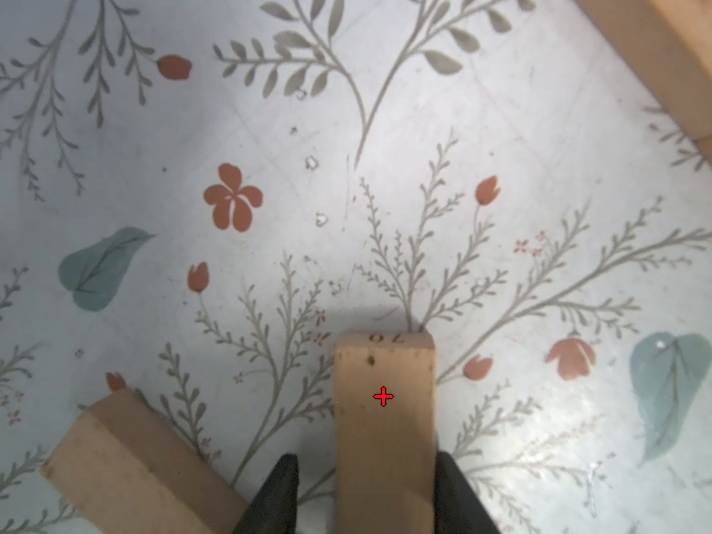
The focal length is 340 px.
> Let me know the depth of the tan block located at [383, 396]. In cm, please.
8.1 cm
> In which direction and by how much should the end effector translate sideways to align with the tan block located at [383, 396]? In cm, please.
0.5 cm to the right
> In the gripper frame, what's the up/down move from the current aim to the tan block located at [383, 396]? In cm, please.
2.8 cm up
